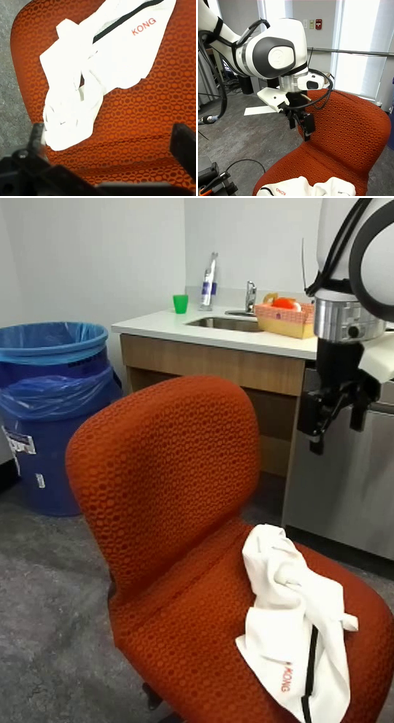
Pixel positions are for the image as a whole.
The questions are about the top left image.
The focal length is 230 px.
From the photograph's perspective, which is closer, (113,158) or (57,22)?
(57,22)

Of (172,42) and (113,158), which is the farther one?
(113,158)

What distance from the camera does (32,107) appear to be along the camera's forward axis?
0.617 m

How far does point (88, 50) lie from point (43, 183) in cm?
49.5

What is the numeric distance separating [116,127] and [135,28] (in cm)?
26.2

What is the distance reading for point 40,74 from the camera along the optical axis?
588 mm

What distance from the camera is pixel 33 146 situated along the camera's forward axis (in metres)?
0.122

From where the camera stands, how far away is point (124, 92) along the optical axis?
63.2 cm

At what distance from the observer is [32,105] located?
0.615 m

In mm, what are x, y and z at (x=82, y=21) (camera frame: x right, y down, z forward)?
(-39, -185, 566)

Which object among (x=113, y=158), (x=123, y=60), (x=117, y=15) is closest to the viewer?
(x=117, y=15)

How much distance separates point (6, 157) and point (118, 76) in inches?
19.59

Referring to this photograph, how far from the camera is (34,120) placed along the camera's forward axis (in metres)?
0.633

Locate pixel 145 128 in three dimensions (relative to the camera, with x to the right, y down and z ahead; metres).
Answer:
(0.126, 0.082, 0.653)

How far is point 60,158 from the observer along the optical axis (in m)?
0.674

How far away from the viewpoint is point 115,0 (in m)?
0.523

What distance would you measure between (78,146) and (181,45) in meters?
0.369
